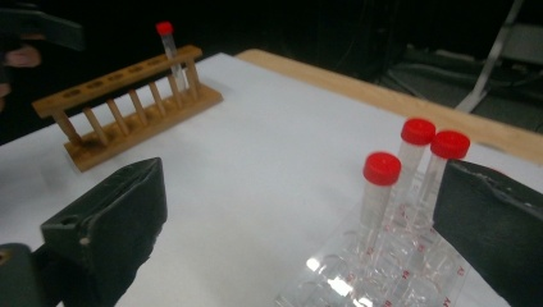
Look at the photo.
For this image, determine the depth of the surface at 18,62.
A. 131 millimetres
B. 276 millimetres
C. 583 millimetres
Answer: B. 276 millimetres
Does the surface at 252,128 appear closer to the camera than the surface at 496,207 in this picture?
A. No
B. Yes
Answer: A. No
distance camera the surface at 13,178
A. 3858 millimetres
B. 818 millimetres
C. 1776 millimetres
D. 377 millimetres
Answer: D. 377 millimetres
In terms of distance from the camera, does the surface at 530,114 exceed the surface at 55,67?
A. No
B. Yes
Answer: B. Yes
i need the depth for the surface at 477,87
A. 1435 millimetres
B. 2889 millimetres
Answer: A. 1435 millimetres
